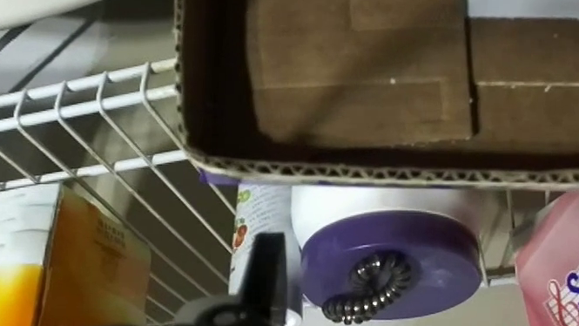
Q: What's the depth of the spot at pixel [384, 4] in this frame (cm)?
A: 19.4 cm, roughly.
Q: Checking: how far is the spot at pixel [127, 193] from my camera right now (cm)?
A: 43.6 cm, roughly.
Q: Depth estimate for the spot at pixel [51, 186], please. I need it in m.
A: Estimated at 0.369 m.
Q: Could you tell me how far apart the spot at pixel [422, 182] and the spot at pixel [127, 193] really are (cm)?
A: About 31.0 cm.
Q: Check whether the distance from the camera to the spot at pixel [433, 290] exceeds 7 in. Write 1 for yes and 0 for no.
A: 1
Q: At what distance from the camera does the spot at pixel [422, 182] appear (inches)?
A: Maybe 6.3 in.
